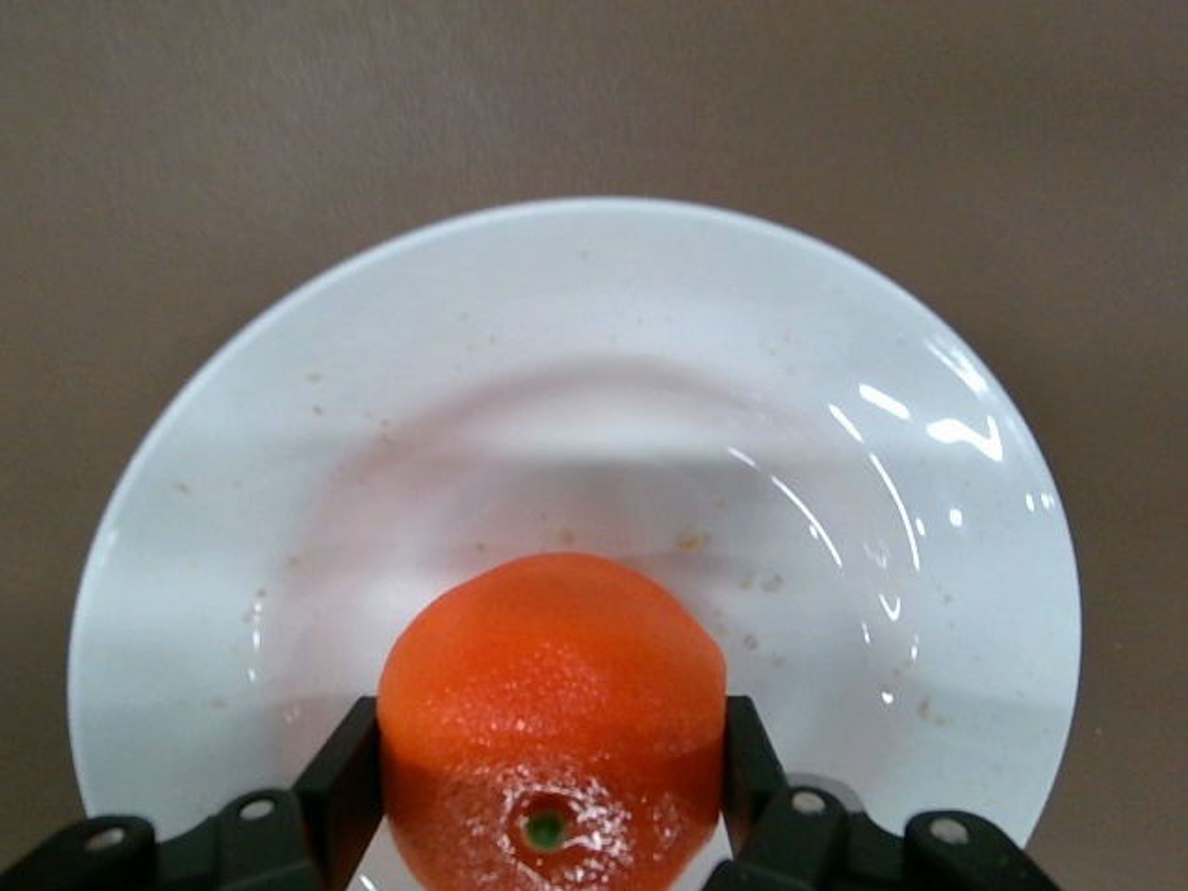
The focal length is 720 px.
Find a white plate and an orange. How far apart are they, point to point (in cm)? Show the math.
White plate: at (613, 390), depth ≈ 16.4 cm
Orange: at (552, 717), depth ≈ 12.2 cm
Gap in the image plane ≈ 6.0 cm
Depth gap = 16.4 − 12.2 = 4.2 cm
Distance = √(gap in the image plane² + depth gap²) = √(6.0² + 4.2²) = 7.3 cm
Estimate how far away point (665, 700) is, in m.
0.128
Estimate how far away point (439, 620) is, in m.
0.138
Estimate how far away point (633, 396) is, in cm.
16.5
